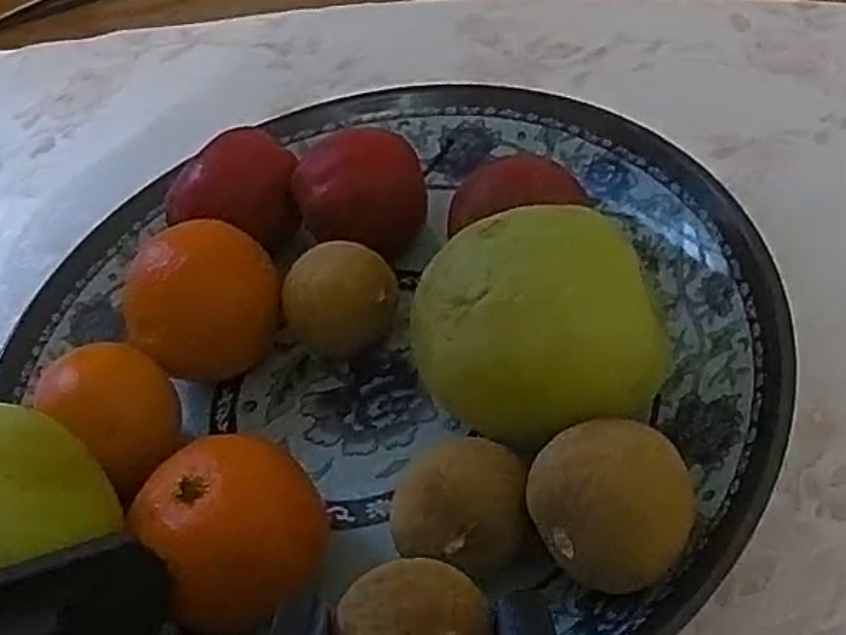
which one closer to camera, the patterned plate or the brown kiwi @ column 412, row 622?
The brown kiwi.
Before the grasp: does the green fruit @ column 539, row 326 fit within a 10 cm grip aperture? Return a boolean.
True
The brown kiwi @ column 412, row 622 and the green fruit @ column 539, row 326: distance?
5.2 cm.
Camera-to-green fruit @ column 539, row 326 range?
13.8 cm.
